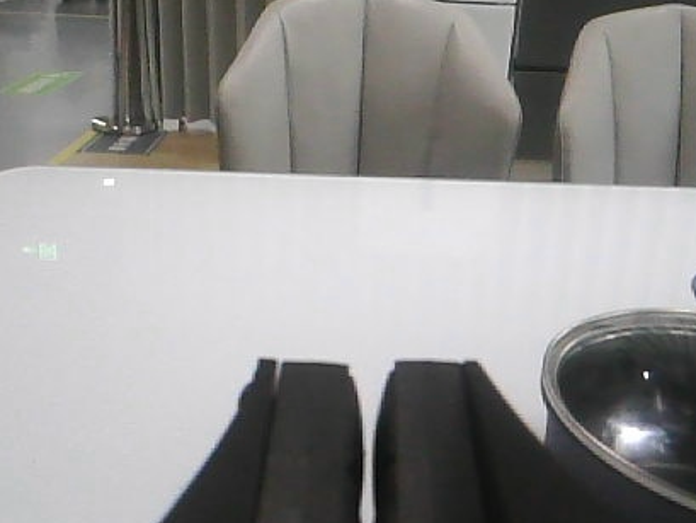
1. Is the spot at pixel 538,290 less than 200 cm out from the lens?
Yep
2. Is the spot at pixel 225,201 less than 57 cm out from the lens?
Nope
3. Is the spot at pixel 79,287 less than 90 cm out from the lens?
Yep
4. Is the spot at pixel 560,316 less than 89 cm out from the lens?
Yep
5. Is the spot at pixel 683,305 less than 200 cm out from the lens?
Yep
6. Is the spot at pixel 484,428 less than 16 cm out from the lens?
Yep
